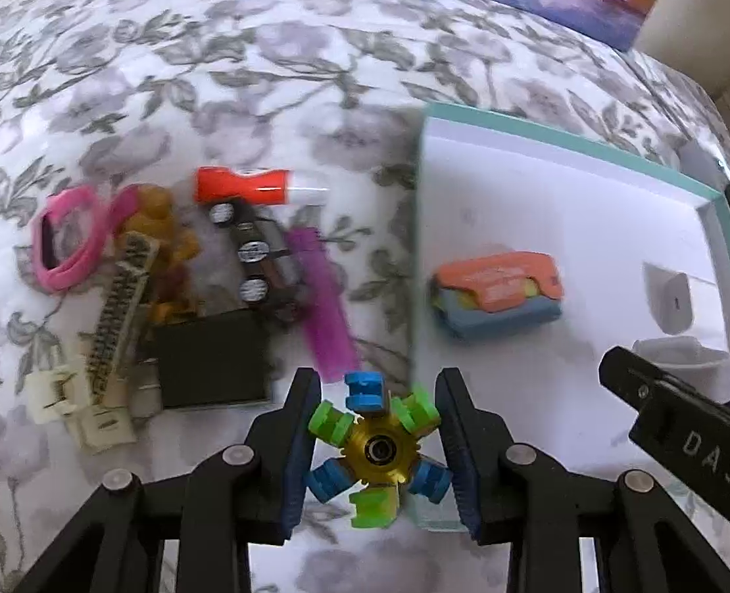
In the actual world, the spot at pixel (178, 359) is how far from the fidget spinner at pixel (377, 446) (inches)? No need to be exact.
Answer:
4
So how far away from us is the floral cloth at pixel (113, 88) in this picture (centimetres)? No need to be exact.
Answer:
23
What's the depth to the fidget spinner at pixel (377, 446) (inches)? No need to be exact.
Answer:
4
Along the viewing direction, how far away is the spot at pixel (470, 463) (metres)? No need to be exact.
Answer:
0.08
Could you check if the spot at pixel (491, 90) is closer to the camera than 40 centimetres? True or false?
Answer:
true
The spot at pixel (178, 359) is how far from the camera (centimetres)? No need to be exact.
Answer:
16
